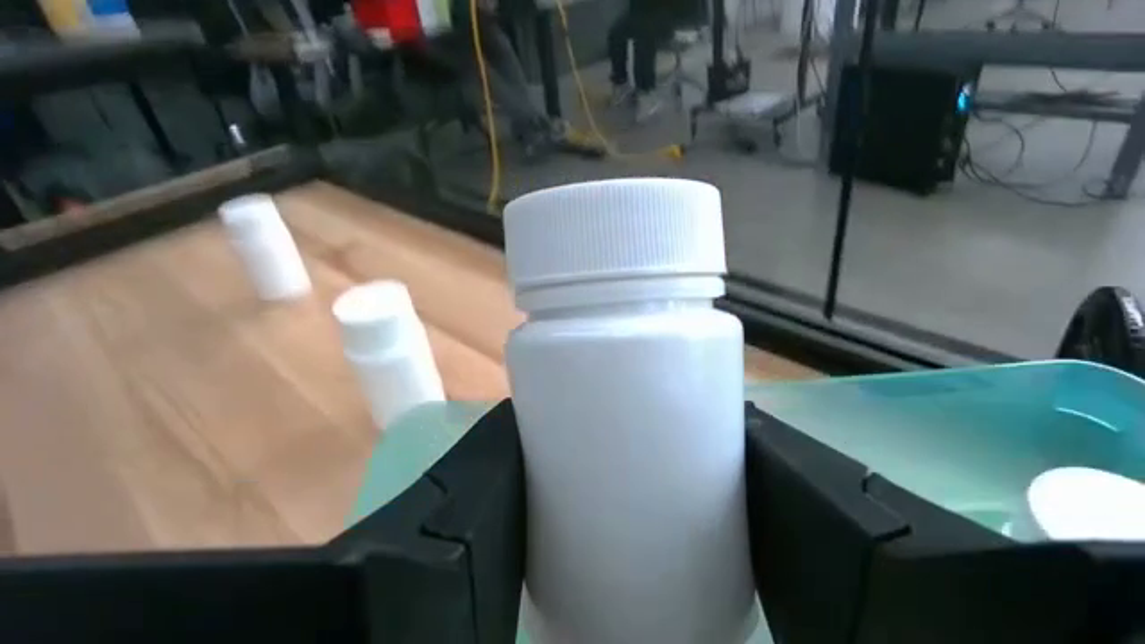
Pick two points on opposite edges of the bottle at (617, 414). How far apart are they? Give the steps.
True size ~ 3.3 cm
Edges: (517, 420), (742, 407)
Size in the image = sqrt((742 - 517)**2 + (420 - 407)**2) = 225 px
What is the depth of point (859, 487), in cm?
7.0
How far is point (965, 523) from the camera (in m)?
0.062
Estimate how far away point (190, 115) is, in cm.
317.7
